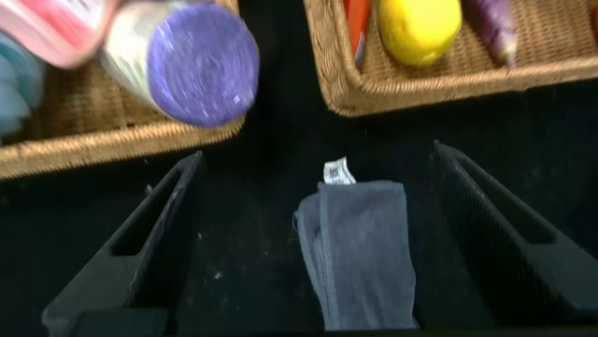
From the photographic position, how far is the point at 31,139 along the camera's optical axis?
228mm

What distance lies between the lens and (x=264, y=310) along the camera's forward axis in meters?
0.254

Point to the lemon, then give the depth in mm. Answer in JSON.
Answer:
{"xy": [418, 27], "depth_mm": 241}

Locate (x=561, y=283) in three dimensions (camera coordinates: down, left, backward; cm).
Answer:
(2.5, -5.7, -6.4)

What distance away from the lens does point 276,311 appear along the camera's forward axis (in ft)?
0.839

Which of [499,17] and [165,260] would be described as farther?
[499,17]

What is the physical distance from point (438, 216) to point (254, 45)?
0.777 ft

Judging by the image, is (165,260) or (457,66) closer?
(165,260)

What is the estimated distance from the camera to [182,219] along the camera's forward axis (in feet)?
0.310

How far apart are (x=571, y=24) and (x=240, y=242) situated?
415mm

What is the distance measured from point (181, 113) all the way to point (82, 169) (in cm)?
13.9

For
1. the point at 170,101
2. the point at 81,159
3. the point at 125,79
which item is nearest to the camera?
the point at 170,101

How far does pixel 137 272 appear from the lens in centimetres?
6.9

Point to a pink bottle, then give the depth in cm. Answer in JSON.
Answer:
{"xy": [56, 27], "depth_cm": 16.3}

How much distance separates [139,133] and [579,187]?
0.439m

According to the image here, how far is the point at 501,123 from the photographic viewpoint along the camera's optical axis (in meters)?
0.322

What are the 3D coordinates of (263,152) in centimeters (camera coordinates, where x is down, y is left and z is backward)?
(-1.4, 2.6, -26.9)

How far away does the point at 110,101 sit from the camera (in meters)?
0.245

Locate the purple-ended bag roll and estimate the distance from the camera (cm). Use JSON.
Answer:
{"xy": [187, 61], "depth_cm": 15.0}

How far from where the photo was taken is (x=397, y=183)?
11.34 inches
